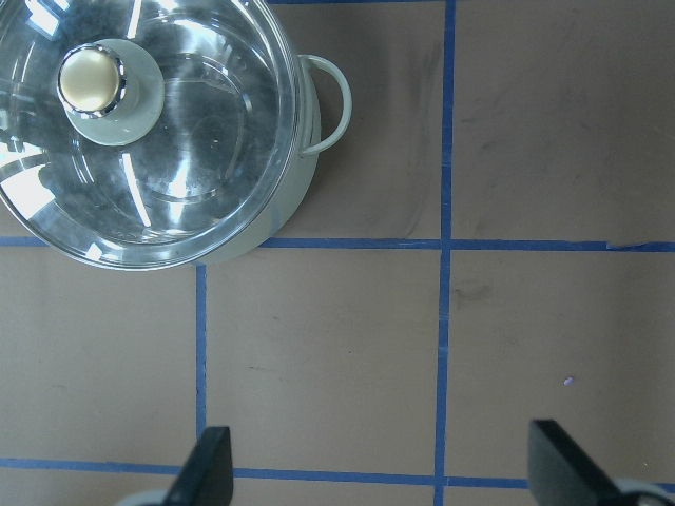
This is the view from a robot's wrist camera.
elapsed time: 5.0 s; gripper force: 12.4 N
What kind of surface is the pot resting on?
It rests on a flat tan surface marked into a grid with blue lines.
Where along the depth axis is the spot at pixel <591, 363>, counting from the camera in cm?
47.4
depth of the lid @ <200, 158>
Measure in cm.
43.1
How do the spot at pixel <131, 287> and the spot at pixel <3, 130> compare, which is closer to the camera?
spot at pixel <3, 130>
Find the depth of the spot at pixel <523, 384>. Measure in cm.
47.9
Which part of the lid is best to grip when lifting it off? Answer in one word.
Knob
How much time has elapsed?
5.0 s
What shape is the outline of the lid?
Round
